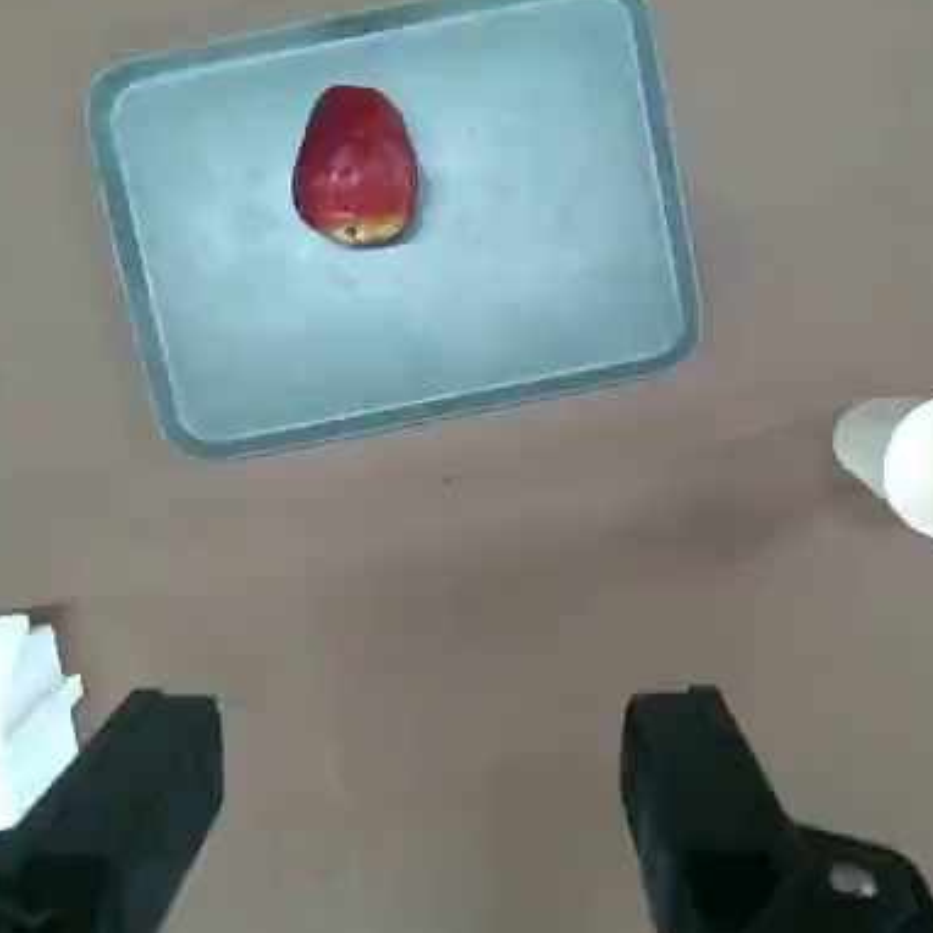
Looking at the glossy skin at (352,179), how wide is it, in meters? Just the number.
0.07
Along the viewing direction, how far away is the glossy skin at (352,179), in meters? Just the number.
0.51
